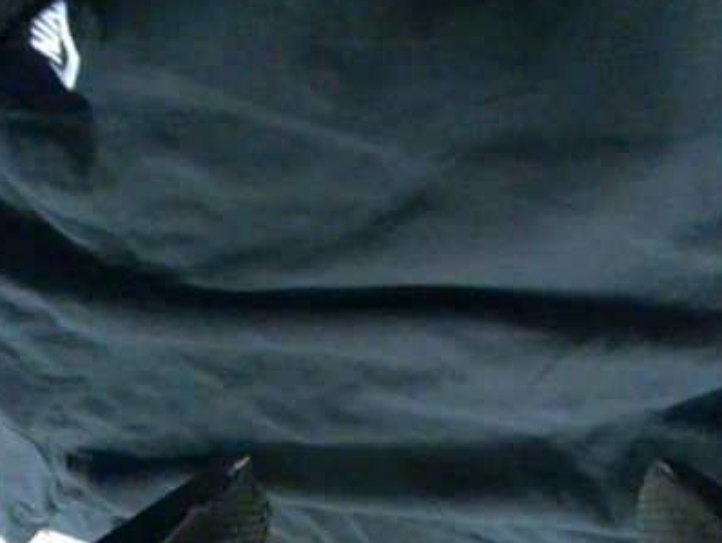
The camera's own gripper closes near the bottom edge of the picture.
For a straight-on approach to the logo, what lateral and vertical repositioning does the gripper need first? Answer in a sentence.
That's 16.0 cm left and 6.9 cm up.
For a straight-on approach to the dark shirt fabric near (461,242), what lateral and vertical repositioning does the gripper need first? Answer in a sentence.
That's 0.3 cm right and 1.0 cm up.
The dark shirt fabric: how far in front of the fingers, along the direction the hand points? Tell me briefly.
Around 10.8 cm to go.
